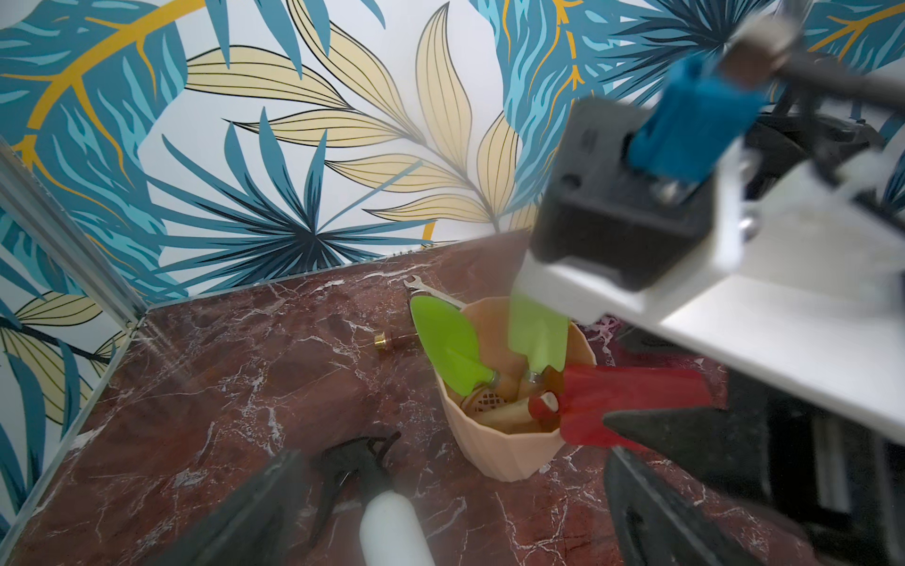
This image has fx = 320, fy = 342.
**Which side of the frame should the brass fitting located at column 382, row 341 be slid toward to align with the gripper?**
right

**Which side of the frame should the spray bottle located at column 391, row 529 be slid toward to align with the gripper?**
right

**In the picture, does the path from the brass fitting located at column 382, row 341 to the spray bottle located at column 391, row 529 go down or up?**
down

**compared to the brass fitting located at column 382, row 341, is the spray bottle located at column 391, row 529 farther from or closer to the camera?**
closer

